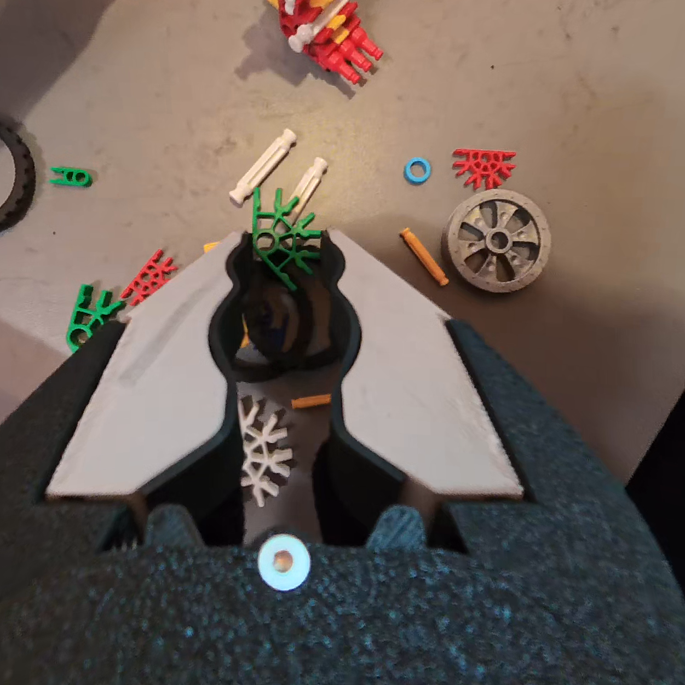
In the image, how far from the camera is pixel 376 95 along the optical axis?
161 millimetres

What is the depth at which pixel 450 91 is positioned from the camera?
16.4 cm

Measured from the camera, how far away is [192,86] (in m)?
0.151

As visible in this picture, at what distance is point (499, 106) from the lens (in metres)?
0.167

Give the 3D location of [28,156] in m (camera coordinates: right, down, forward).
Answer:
(-0.116, -0.068, 0.142)

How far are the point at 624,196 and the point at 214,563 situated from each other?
19.3cm

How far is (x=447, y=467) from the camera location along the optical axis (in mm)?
71

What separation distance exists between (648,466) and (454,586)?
172 mm

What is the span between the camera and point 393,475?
70 mm

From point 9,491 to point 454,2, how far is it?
8.06 inches

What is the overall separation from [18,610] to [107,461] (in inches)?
0.82

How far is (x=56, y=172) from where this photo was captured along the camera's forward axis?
0.146 metres

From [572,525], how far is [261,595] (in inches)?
1.65

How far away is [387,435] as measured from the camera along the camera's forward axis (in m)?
0.074

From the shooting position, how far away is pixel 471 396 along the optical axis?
0.082 meters

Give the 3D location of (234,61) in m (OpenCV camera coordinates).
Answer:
(-0.042, -0.108, 0.152)

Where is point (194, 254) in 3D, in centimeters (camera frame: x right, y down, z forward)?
(-5.7, -3.4, 15.8)
